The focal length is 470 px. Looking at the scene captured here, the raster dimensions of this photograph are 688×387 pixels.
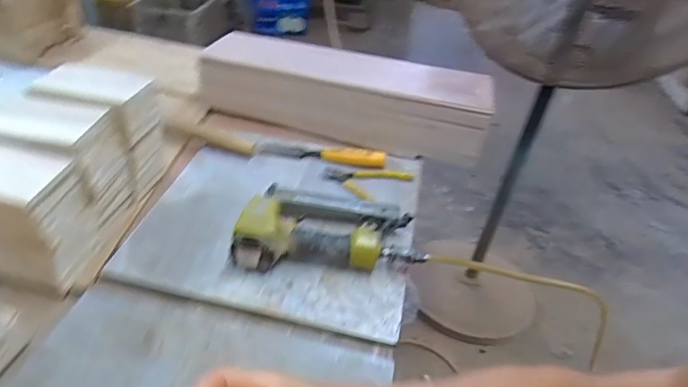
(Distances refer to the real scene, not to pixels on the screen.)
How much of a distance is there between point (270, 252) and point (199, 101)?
49.2 centimetres

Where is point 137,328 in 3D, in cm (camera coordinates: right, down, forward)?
(-24.2, 15.8, 52.7)

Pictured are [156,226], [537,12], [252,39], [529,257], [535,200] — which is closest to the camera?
[156,226]

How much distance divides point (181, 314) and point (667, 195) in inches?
83.92

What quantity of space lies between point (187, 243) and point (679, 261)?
1817 mm

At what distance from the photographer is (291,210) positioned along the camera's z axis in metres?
0.712

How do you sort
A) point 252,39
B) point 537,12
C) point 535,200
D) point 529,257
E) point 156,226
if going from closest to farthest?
1. point 156,226
2. point 252,39
3. point 537,12
4. point 529,257
5. point 535,200

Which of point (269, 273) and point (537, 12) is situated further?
point (537, 12)

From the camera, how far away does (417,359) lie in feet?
4.409

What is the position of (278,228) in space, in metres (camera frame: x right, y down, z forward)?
(-0.090, 0.049, 0.640)

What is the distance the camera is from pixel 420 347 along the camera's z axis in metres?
1.362

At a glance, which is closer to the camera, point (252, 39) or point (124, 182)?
point (124, 182)

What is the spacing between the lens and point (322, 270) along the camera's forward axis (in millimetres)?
636

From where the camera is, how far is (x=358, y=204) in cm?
71.9

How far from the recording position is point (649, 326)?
1.516 m

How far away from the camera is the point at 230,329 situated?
560mm

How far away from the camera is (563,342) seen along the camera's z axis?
4.604 feet

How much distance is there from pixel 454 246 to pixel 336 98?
1028mm

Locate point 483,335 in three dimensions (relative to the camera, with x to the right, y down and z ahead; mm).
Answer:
(402, 414, 1403)

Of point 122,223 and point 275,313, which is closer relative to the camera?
point 275,313

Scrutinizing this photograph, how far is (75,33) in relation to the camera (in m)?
1.199

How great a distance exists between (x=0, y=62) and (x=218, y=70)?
1.932ft

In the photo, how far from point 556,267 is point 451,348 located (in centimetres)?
56.0
